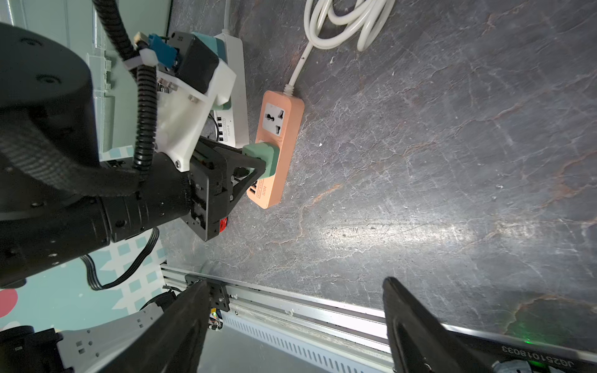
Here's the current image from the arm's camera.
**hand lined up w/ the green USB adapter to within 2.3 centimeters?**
Nope.

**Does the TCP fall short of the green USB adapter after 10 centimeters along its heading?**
Yep.

